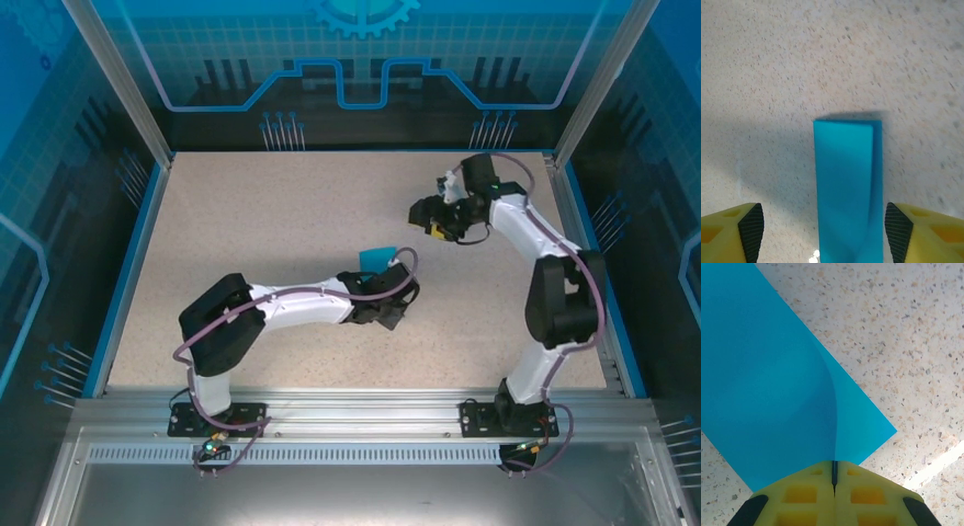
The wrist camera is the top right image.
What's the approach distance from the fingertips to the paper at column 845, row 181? around 13 cm
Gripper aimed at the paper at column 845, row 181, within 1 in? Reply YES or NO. NO
